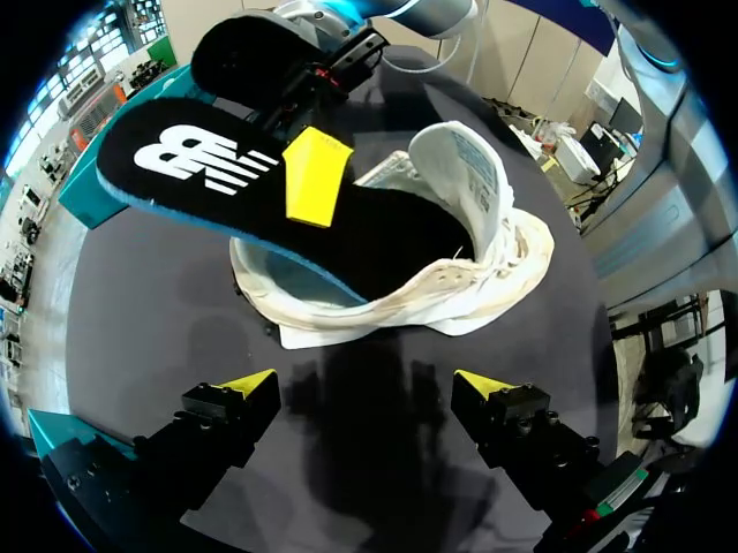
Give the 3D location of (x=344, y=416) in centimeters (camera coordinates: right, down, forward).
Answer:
(-2.0, 11.7, 18.8)

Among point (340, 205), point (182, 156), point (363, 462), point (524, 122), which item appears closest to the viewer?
point (182, 156)

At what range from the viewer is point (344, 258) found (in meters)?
0.109

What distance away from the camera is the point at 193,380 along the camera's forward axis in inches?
7.49

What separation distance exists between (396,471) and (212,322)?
0.755 ft

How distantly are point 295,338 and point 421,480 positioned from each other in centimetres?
17.8

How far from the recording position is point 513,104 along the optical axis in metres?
1.551

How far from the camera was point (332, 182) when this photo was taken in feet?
0.315

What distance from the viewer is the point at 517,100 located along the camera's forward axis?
1.505m

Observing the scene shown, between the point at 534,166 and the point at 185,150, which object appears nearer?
the point at 185,150

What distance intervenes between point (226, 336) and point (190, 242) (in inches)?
5.49

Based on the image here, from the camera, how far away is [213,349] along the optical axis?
20.4 centimetres

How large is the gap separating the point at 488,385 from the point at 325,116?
0.457 feet

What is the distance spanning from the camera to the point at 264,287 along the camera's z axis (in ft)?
0.428

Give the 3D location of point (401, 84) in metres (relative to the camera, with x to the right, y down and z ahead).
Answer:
(0.076, -0.431, 0.400)

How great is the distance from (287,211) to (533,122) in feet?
8.859

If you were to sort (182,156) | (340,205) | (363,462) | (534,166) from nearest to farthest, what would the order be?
(182,156)
(340,205)
(363,462)
(534,166)

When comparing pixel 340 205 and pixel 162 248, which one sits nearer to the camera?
pixel 340 205

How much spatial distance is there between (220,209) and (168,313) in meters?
0.238

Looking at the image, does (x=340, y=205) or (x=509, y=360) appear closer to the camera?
(x=340, y=205)

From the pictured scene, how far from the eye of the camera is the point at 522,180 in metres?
0.297

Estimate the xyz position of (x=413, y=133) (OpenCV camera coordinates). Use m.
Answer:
(0.072, -0.231, 0.323)

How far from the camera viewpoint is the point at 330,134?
0.090 m
